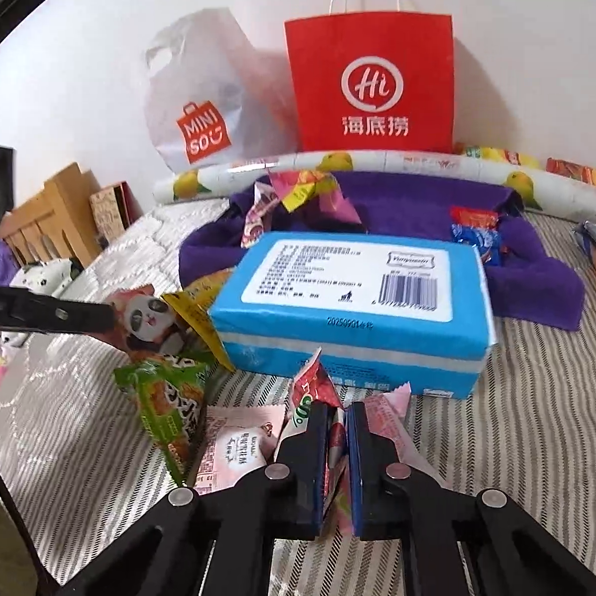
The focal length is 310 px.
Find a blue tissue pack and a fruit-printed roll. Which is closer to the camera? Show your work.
Blue tissue pack: at (357, 301), depth ≈ 15.7 cm
Fruit-printed roll: at (432, 163), depth ≈ 34.2 cm
Compare the depths: 15.7 < 34.2
Closer: blue tissue pack
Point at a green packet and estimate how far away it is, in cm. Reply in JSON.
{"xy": [171, 407], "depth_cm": 14.4}
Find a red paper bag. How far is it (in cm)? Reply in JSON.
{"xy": [372, 85], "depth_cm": 31.9}
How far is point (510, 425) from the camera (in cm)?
16.1
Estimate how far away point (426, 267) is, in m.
0.17
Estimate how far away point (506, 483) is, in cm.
13.7
